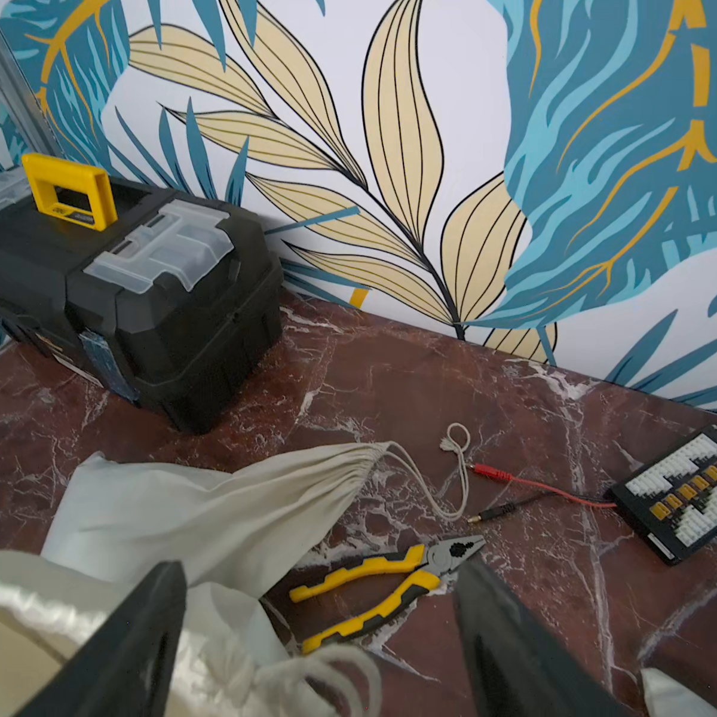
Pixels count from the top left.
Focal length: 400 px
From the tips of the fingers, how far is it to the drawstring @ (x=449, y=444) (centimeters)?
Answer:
36.8 cm away.
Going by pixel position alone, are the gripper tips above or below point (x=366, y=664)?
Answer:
The gripper tips appear above point (x=366, y=664) in the photo.
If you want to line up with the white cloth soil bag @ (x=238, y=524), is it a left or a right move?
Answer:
Easy: left.
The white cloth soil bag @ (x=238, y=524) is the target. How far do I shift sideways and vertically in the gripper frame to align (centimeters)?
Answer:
You'd move 6.1 cm left and 15.4 cm down.
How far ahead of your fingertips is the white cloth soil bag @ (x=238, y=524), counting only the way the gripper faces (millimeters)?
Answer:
153 mm ahead.
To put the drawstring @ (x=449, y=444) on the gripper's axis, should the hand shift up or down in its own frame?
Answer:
The gripper should go down.
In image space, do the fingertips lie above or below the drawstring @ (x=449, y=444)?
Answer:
The fingertips appear below the drawstring @ (x=449, y=444) in the image.
